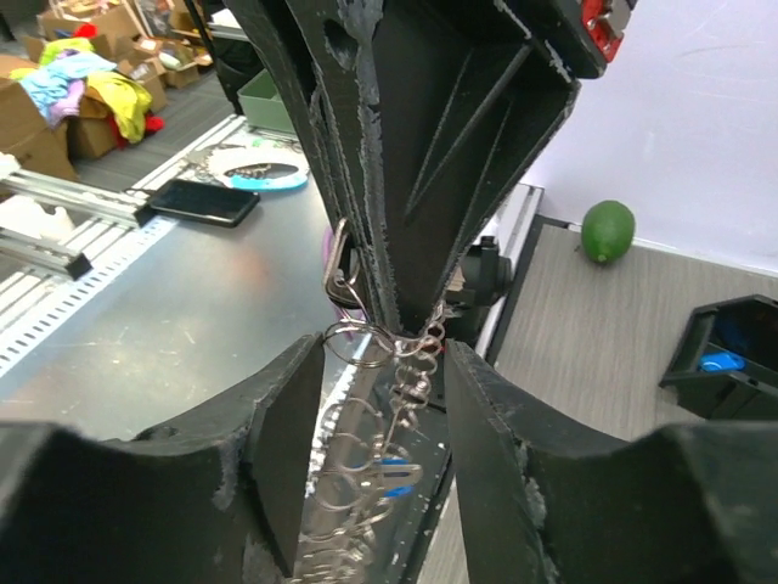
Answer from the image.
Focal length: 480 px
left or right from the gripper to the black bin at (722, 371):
Right
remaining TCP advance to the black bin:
128 millimeters
